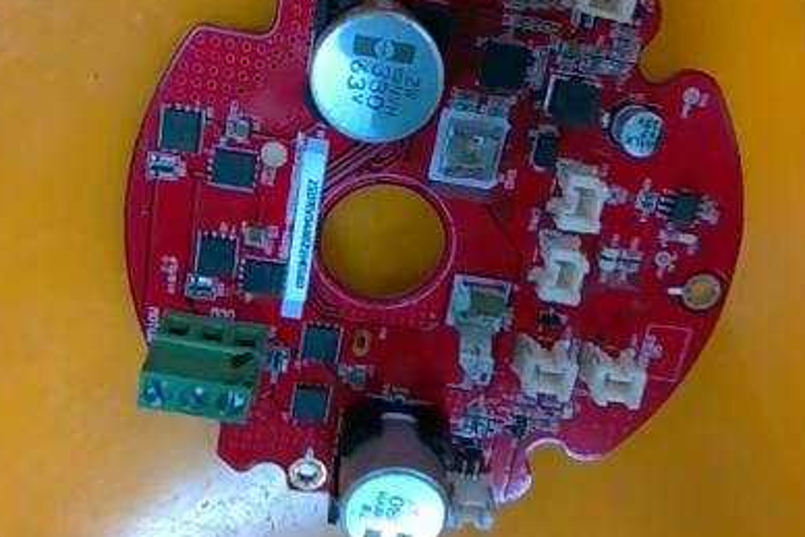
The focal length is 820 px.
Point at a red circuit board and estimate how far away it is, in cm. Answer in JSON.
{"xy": [637, 274], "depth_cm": 12.5}
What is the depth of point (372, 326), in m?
0.125
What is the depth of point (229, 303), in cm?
12.2
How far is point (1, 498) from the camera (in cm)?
13.2
